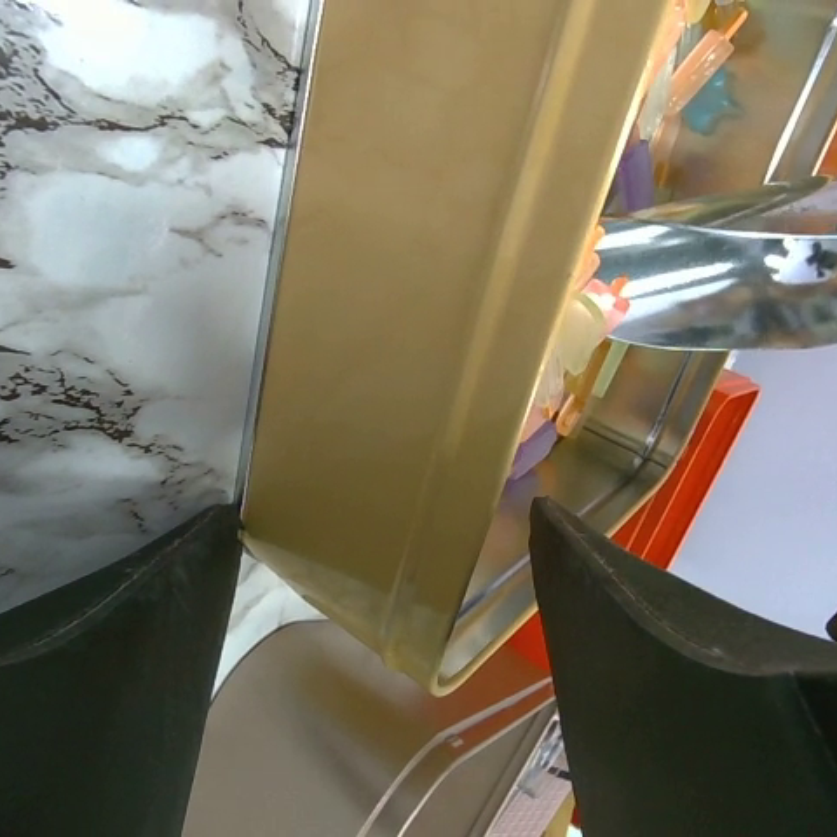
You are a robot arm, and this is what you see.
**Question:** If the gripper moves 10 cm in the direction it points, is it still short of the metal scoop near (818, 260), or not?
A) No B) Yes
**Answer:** A) No

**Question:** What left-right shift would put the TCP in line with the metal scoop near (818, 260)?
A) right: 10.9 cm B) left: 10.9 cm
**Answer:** A) right: 10.9 cm

